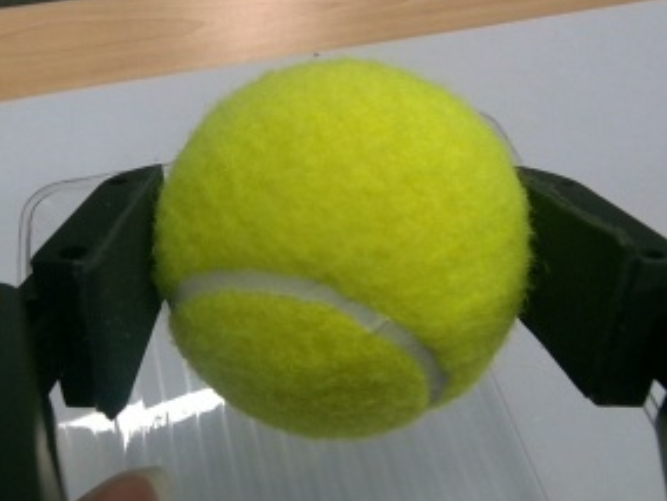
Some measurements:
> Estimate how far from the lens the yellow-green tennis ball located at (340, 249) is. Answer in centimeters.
5.9cm
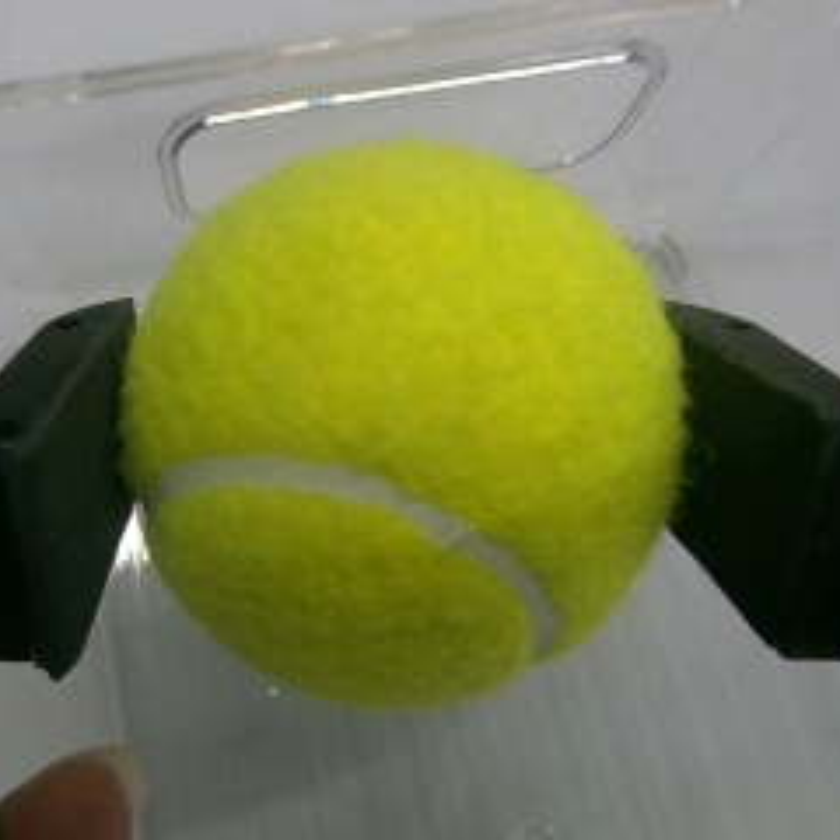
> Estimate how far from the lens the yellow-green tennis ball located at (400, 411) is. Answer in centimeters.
5.9cm
